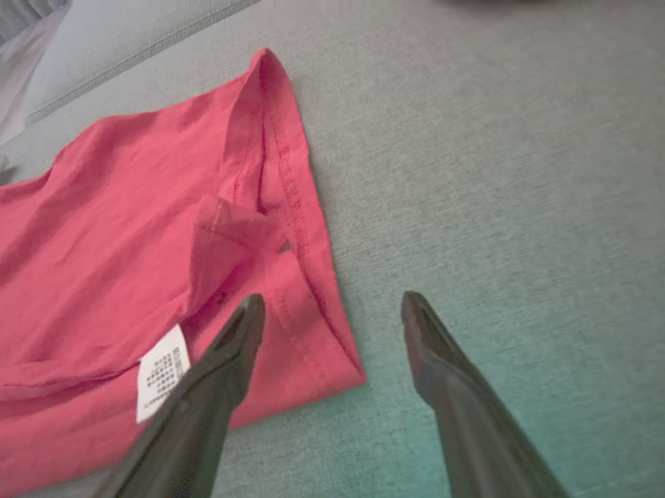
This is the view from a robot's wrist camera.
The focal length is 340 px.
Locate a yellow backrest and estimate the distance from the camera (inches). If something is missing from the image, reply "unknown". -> unknown
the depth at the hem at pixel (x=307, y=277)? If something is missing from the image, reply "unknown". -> The camera sees the hem at pixel (x=307, y=277) at a depth of 6.1 inches.
